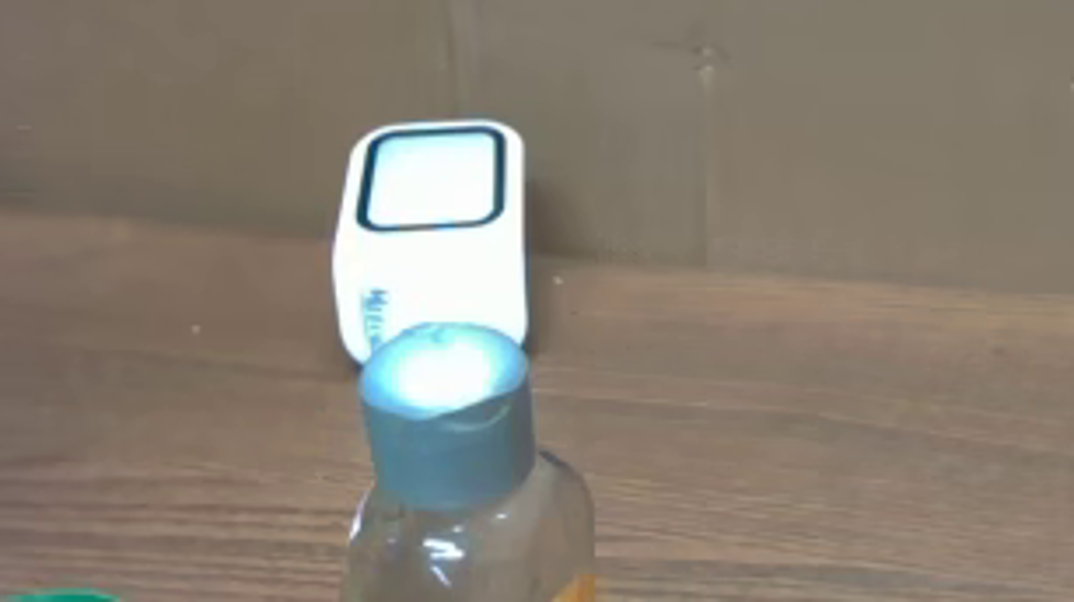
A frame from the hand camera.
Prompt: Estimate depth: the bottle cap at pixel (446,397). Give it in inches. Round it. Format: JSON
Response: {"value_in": 8}

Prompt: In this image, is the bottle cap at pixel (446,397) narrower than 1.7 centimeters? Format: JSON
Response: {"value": false}

